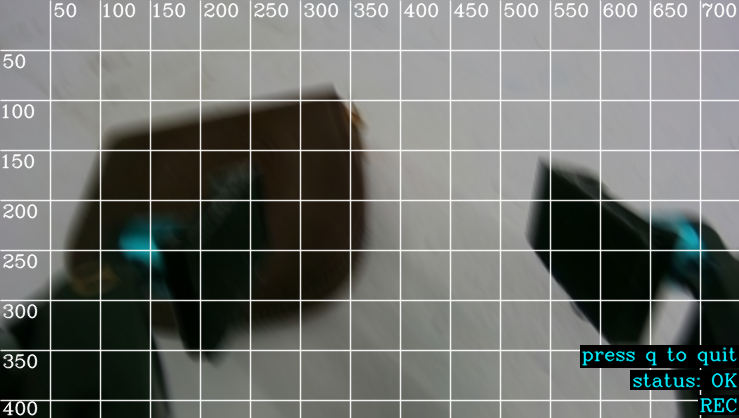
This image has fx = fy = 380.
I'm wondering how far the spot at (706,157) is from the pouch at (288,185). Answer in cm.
19.5

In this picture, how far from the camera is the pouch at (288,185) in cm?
13.2

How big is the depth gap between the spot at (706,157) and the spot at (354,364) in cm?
4.4

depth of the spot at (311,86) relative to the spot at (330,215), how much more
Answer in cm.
8.1

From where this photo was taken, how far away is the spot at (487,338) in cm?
13.9

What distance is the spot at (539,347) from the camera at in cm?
13.7

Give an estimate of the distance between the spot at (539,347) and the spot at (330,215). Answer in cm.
9.0

